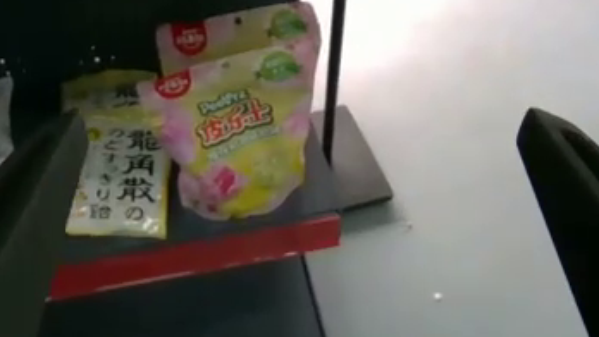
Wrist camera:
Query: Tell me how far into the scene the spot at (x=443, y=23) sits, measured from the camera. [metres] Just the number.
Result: 1.77
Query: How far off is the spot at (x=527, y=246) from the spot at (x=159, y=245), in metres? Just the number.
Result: 0.95
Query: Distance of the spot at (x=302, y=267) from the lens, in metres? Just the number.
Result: 1.06
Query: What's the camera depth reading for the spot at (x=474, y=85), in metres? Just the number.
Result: 1.65
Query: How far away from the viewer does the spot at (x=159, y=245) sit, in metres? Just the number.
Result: 0.64
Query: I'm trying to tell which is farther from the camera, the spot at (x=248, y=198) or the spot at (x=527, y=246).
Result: spot at (x=527, y=246)
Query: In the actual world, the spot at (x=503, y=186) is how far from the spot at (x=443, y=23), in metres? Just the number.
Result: 0.62
